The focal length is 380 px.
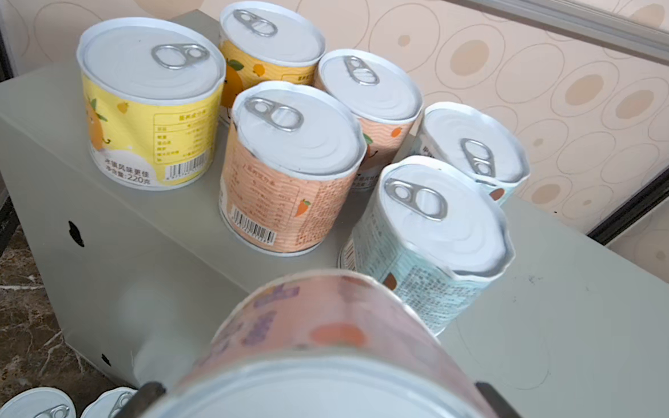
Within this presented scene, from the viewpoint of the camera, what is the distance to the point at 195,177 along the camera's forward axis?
0.235 m

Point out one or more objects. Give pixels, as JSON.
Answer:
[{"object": "pink can", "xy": [323, 336]}]

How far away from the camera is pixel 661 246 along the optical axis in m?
0.848

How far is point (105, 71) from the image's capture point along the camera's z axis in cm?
18.1

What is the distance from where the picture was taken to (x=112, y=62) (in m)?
0.187

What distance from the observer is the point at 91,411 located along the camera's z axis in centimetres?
39.2

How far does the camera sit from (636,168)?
32.46 inches

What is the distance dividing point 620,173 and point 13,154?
39.30 inches

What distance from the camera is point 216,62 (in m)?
0.217

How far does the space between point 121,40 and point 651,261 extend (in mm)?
1052

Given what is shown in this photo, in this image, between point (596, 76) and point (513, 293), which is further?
point (596, 76)

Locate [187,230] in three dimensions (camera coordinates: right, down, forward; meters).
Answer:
(-0.083, 0.011, 0.215)

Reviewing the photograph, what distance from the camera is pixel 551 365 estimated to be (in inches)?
9.43

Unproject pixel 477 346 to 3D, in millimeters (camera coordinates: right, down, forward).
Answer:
(82, 73, 231)

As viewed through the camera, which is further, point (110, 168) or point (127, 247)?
point (127, 247)

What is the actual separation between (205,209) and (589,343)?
10.02 inches

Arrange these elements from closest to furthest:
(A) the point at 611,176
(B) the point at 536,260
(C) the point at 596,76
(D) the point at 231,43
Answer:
(D) the point at 231,43, (B) the point at 536,260, (C) the point at 596,76, (A) the point at 611,176

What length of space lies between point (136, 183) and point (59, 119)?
70 millimetres
